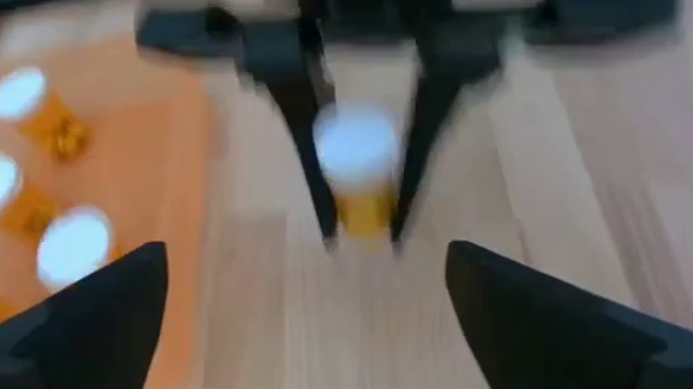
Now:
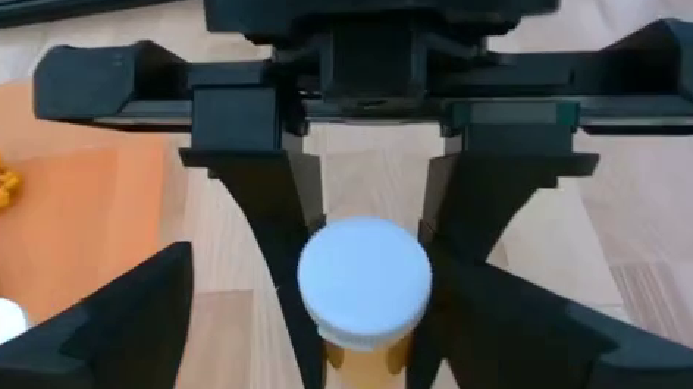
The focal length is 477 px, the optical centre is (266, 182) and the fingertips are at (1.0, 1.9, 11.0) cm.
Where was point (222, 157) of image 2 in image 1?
[266, 67]
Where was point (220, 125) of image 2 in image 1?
[264, 47]
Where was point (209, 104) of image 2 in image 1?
[257, 35]
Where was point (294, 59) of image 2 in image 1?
[313, 5]
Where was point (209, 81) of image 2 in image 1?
[257, 20]
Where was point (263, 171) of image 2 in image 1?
[294, 80]
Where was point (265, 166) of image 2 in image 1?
[294, 76]
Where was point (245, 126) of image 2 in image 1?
[281, 48]
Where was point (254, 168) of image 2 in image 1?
[288, 76]
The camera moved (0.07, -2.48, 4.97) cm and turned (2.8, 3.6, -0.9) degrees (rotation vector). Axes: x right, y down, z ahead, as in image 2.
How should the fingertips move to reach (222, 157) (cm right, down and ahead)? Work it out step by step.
In image 1: (266, 67)
Lens distortion: small
Without the rotation = (266, 67) rotated by (-2.8, -3.6, 0.9) degrees = (238, 91)
Parallax in y = 91 − 157 = -66 px
Pixels from centre = 91 − 182 = -91 px
Depth = (focal length × move down − pixels from centre × move ahead) ÷ parallax = (477 × (-2.48) − (-91) × 4.97) ÷ (-66) = (-1182.96 − (-452.27)) ÷ (-66) = -730.69 ÷ (-66) = 11.1 cm
Right of the camera = (x − centre x) × depth ÷ focal length = (222 − 266) × 11.1 ÷ 477 = -1.0 cm
Down from the camera = (y − centre y) × depth ÷ focal length = (157 − 182) × 11.1 ÷ 477 = -0.6 cm
Offset = (right, down, depth) − fingertips = (-1.0, -0.6, 11.1) − (1.0, 1.9, 11.0) = (-2.0, -2.5, 0.1) cm
If I closed now, would that point be between the fingertips? no
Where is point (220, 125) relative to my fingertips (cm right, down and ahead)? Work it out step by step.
In image 1: (264, 47)
Lens distortion: small
Without the rotation = (264, 47) rotated by (-2.8, -3.6, 0.9) degrees = (236, 71)
Parallax in y = 71 − 125 = -54 px
Pixels from centre = 71 − 182 = -111 px
Depth = (focal length × move down − pixels from centre × move ahead) ÷ parallax = (477 × (-2.48) − (-111) × 4.97) ÷ (-54) = (-1182.96 − (-551.67)) ÷ (-54) = -631.29 ÷ (-54) = 11.7 cm
Right of the camera = (x − centre x) × depth ÷ focal length = (220 − 266) × 11.7 ÷ 477 = -1.1 cm
Down from the camera = (y − centre y) × depth ÷ focal length = (125 − 182) × 11.7 ÷ 477 = -1.4 cm
Offset = (right, down, depth) − fingertips = (-1.1, -1.4, 11.7) − (1.0, 1.9, 11.0) = (-2.1, -3.3, 0.7) cm
If I closed now, would that point be between the fingertips? no
